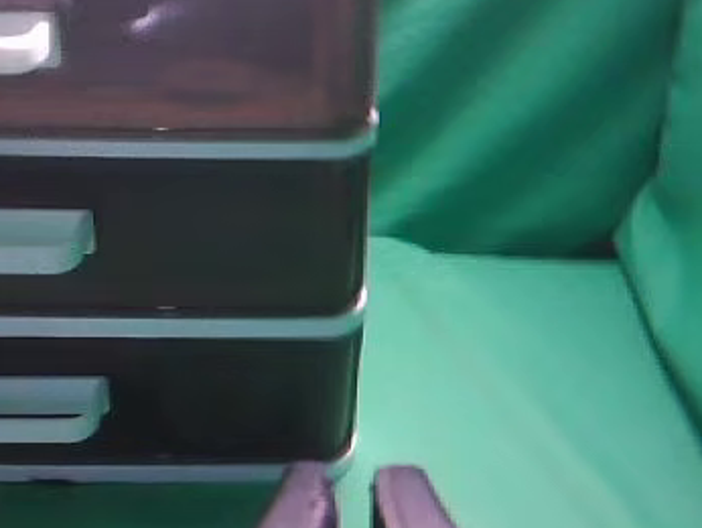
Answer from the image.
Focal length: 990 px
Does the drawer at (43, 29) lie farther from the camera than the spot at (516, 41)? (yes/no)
no
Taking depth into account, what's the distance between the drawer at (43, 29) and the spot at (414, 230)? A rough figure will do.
The straight-line distance between the drawer at (43, 29) and the spot at (414, 230) is 43 cm.
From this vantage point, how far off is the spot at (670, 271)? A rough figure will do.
Relative to the camera, the spot at (670, 271) sits at a depth of 66 cm.
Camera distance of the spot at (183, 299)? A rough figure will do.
Relative to the camera, the spot at (183, 299) sits at a depth of 43 cm.
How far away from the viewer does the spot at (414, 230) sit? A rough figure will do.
The distance between the camera and the spot at (414, 230) comes out to 75 cm.
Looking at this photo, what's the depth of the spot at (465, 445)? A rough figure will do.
The spot at (465, 445) is at a depth of 55 cm.
